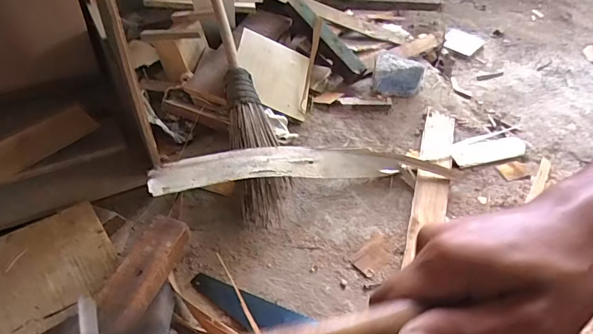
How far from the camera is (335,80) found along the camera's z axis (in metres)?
1.16

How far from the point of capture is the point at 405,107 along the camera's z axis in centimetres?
108.2

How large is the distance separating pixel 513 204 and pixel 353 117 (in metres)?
0.41

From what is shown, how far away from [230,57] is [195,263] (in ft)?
1.48

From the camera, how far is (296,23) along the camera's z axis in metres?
1.18

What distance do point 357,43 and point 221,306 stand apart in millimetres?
876

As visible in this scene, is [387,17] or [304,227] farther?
[387,17]

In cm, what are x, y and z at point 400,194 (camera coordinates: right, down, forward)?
(21.6, 5.8, 87.9)

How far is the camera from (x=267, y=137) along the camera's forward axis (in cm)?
81.6

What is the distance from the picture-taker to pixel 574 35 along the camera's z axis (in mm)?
1571

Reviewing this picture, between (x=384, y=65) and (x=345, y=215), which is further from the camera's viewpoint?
(x=384, y=65)

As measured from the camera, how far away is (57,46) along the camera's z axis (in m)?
1.23

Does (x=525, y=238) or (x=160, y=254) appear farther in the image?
(x=160, y=254)

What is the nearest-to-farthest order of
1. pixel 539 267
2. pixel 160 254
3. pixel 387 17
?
pixel 539 267
pixel 160 254
pixel 387 17

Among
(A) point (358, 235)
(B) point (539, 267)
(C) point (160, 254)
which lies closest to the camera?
(B) point (539, 267)

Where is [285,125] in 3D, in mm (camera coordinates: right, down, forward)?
(-26, -96, 977)

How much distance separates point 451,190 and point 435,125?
0.662ft

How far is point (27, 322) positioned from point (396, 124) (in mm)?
832

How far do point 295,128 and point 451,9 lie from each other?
3.318ft

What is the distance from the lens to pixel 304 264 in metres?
0.75

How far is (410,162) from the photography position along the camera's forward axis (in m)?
0.89

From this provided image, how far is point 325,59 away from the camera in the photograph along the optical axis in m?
1.16

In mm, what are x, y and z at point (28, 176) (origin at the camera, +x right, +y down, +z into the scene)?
(-513, 18, 805)
